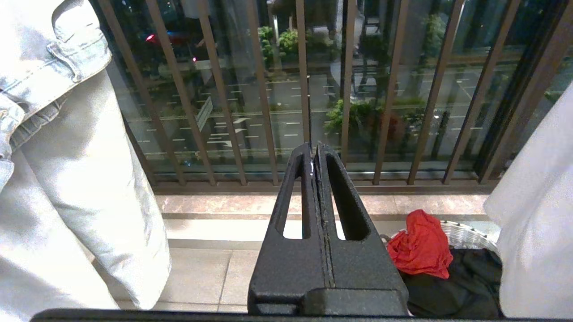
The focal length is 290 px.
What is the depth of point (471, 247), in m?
0.866
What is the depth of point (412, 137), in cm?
98.0
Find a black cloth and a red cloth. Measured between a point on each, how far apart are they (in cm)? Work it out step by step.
Black cloth: pixel (452, 285), depth ≈ 78.3 cm
Red cloth: pixel (421, 250), depth ≈ 78.6 cm
Difference across the image ≈ 12.8 cm
Depth difference = 78.6 - 78.3 = 0.3 cm
Distance = √(difference across the image² + depth difference²) = √(12.8² + 0.3²) = 12.8 cm
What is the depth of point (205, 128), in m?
1.036
